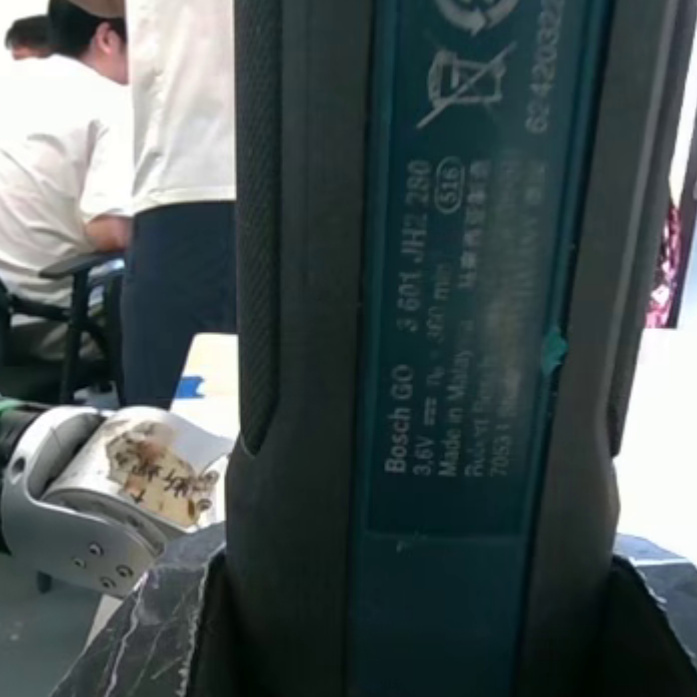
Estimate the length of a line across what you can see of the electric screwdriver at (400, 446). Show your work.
Actual size ≈ 3.2 cm
Edges: (240, 444), (616, 451)
Size in pixels = √((616 − 240)² + (451 − 444)²) = 376 px
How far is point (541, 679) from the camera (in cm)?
7.2
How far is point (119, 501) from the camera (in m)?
0.250
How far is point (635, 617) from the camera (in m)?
0.071
